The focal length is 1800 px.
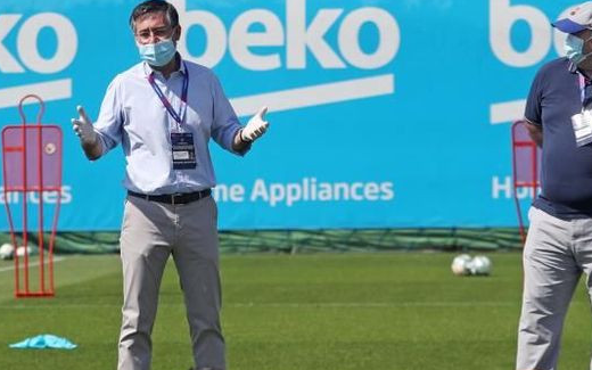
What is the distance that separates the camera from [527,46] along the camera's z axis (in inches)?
1070

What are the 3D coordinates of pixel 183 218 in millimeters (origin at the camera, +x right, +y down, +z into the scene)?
(-596, 175, 9575)

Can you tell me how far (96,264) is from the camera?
25.4 meters

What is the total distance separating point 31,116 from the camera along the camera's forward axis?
27.3 metres

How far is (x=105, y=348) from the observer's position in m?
13.9

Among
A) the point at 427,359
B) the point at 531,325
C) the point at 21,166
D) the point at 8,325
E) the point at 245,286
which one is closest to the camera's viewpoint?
the point at 531,325

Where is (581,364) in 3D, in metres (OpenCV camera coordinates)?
(2.01, 1.27, 12.72)

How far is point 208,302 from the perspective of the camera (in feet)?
31.6

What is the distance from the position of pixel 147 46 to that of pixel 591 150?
244cm

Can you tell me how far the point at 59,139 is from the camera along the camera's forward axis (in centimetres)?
2534

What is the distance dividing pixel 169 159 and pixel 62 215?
17.8 metres

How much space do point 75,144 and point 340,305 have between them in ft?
33.0

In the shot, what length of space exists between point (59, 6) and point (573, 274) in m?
19.9

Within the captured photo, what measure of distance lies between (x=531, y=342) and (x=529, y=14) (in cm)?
1943

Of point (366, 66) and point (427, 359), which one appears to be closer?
point (427, 359)

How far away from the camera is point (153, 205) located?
9.59 metres

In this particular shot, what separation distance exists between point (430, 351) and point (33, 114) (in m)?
14.9

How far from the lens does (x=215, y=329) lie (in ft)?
31.4

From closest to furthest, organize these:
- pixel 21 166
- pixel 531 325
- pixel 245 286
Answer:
pixel 531 325
pixel 245 286
pixel 21 166

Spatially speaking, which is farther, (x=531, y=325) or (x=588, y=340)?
(x=588, y=340)

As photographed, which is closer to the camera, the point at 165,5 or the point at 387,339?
the point at 165,5

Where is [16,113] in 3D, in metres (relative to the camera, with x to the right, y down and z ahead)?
(-4.23, -1.09, 27.26)

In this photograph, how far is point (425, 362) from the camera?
12764mm
